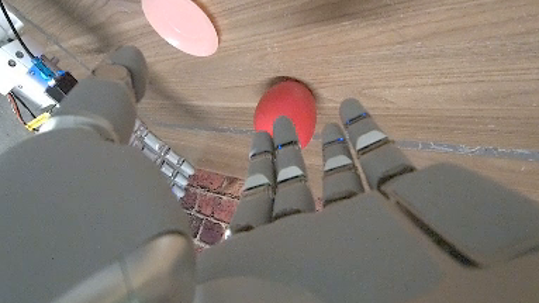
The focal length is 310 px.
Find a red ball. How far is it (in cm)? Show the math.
Pixel: (286, 100)
Edge pixels: (260, 99), (316, 120)
Apparent size = √((316 − 260)² + (120 − 99)²) = 60 px
Actual size ≈ 6.9 cm
Depth = focal length × actual size ÷ apparent size = 310 × 6.9 ÷ 60 = 35.6 cm
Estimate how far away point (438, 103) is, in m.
0.31
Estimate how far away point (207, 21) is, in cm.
34.5
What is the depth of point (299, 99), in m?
0.36
